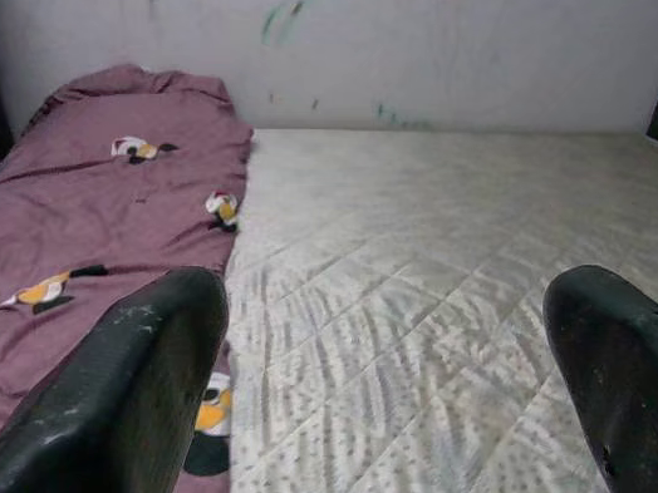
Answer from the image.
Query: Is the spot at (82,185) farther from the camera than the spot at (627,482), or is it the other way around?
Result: The spot at (82,185)
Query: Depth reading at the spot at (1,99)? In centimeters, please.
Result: 130.5 cm
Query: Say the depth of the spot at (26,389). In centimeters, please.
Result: 56.6 cm
